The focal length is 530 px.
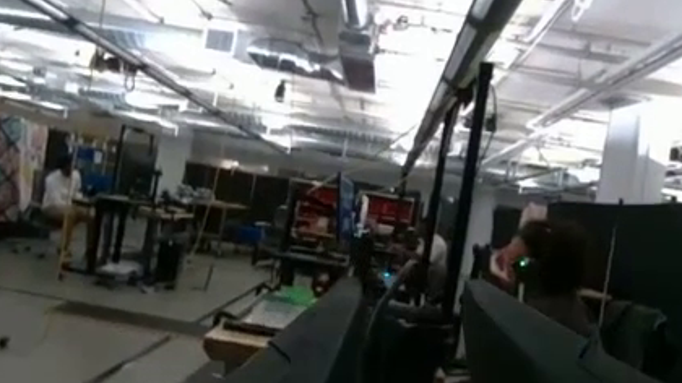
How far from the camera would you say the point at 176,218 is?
585.8 centimetres

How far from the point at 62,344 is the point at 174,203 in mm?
2340

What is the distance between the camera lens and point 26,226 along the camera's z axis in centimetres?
579.3

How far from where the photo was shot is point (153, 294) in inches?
211.13

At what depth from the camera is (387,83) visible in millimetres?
5602

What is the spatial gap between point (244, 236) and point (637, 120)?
4.170 m

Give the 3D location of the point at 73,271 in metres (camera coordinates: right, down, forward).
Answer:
(-2.881, 0.875, 5.802)

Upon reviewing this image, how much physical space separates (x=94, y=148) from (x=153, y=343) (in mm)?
2675

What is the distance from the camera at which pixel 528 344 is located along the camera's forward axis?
0.236 ft

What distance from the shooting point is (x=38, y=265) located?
234.02 inches

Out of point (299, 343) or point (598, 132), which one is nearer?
point (299, 343)

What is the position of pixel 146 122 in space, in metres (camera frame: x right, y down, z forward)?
(-2.154, -0.763, 6.027)

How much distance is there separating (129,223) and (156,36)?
7.065 feet

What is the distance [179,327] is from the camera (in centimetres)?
456.2

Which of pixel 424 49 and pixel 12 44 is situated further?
pixel 12 44

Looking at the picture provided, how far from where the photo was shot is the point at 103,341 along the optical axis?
400.1 cm

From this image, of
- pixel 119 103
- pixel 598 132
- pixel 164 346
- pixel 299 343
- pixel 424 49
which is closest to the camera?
pixel 299 343

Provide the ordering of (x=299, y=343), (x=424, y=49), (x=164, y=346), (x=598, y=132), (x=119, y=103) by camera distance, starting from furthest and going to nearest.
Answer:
(x=119, y=103) > (x=598, y=132) > (x=424, y=49) > (x=164, y=346) > (x=299, y=343)

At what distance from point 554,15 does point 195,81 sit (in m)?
3.891

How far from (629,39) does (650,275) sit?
6.222ft

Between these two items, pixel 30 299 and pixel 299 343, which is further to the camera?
pixel 30 299

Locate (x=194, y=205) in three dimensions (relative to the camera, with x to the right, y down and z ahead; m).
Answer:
(-1.627, 0.159, 5.959)

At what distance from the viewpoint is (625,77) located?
13.561 ft
